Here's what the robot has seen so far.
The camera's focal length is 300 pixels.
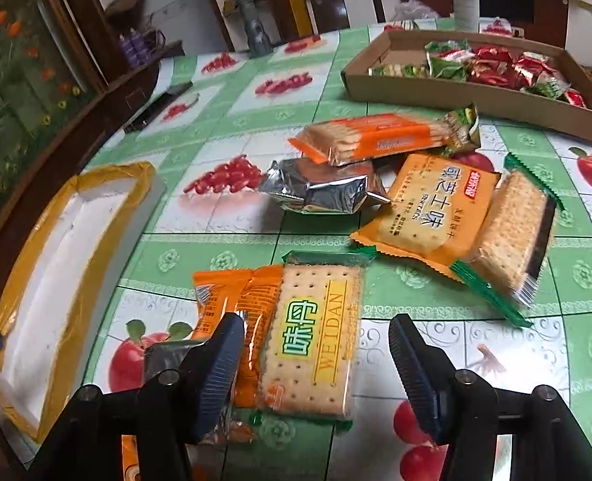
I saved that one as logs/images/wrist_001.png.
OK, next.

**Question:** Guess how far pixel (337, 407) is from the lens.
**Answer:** ~12.2 cm

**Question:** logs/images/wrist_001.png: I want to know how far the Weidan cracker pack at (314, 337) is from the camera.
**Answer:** ~14.3 cm

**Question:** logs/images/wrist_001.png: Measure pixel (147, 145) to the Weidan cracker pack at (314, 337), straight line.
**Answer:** ~39.8 cm

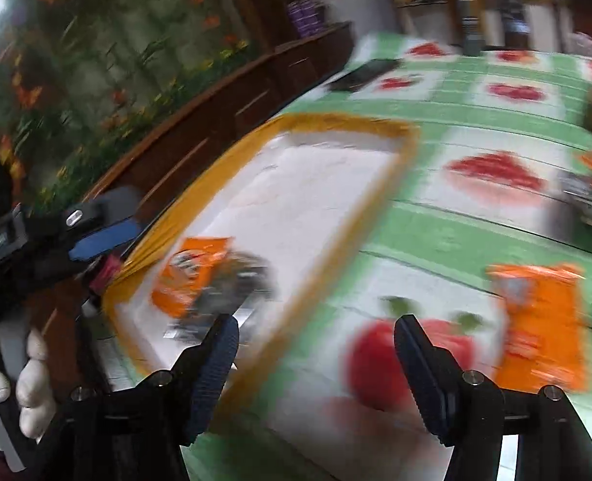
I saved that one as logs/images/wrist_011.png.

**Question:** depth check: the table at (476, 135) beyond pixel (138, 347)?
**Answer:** yes

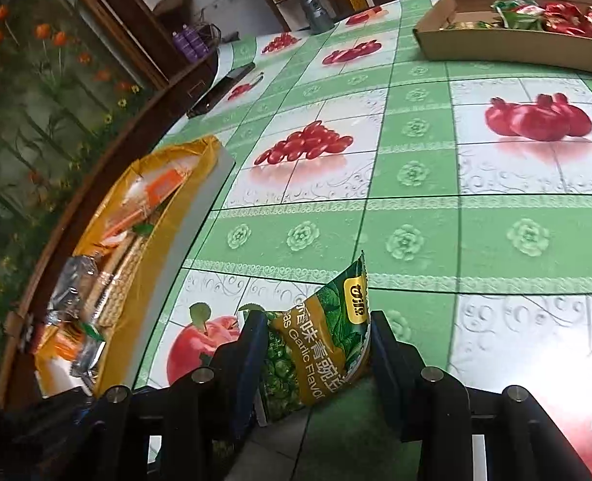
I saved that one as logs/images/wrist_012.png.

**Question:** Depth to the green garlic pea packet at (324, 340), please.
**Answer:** ~10.5 cm

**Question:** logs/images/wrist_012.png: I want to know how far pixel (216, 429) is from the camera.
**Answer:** ~6.4 cm

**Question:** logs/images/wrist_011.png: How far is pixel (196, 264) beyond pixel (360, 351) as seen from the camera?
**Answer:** ~8.4 cm

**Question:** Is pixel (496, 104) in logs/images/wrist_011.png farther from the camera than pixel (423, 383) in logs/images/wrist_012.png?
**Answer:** yes

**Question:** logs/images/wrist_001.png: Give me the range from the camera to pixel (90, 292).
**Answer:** ~20.1 cm

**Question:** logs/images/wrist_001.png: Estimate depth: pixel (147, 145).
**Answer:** ~39.9 cm

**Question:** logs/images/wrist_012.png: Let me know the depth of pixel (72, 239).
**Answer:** ~86.9 cm

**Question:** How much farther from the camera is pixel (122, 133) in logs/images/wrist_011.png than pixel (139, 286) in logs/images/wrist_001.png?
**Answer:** 65.9 cm

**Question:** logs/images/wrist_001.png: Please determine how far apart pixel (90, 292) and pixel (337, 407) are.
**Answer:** ~20.7 cm

